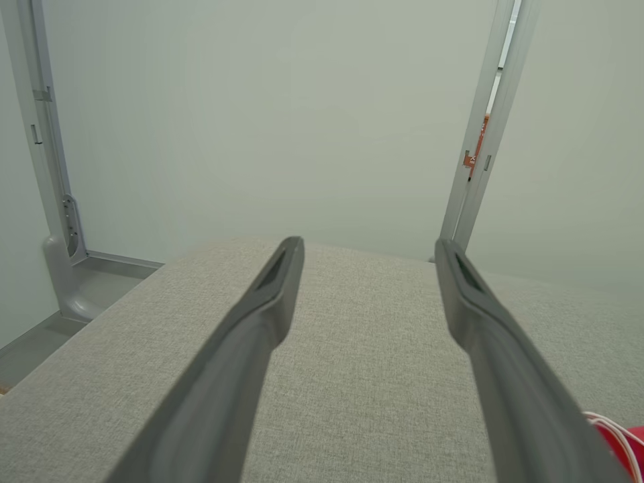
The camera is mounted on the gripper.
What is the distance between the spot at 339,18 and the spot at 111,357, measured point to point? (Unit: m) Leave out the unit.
0.681
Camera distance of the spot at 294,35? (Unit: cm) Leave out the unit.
67.2
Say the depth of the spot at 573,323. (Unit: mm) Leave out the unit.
370
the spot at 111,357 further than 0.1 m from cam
Yes
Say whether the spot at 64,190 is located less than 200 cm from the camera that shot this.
Yes
